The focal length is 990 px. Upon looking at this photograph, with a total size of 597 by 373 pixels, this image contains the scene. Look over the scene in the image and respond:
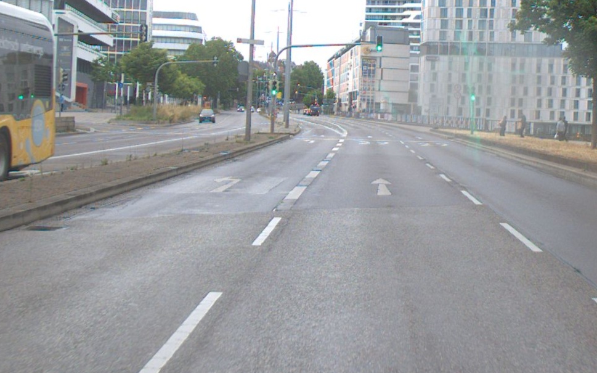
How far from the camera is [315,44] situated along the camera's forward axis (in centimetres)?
6123

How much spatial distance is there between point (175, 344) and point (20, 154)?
46.9 feet

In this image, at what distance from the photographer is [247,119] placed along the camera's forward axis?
44821 millimetres

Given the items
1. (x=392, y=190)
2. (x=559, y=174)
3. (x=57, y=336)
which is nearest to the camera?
(x=57, y=336)

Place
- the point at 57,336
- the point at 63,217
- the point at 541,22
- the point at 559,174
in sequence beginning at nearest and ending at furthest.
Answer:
the point at 57,336 < the point at 63,217 < the point at 559,174 < the point at 541,22

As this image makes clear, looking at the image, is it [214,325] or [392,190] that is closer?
[214,325]

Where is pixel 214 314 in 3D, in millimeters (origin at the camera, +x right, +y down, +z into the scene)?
(-634, 934, 7843)

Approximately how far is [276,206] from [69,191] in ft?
10.8

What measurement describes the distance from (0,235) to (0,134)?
692 cm

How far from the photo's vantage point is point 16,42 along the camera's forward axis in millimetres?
19599

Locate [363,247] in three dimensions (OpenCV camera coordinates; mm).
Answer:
(769, 676, 11660)

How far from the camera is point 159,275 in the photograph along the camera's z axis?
9759 millimetres

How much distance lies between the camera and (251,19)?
146 feet

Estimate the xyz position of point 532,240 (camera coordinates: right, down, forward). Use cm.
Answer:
(299, 66, 1256)

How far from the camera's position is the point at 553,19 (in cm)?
4270

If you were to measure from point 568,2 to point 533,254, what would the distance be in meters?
32.3

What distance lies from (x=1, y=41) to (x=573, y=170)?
47.1 feet

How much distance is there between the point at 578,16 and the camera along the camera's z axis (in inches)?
1757

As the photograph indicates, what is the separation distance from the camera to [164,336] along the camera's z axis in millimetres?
7200

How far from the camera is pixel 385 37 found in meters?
60.7

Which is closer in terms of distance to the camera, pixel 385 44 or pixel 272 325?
pixel 272 325

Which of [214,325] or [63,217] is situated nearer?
[214,325]

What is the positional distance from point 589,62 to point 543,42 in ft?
10.4
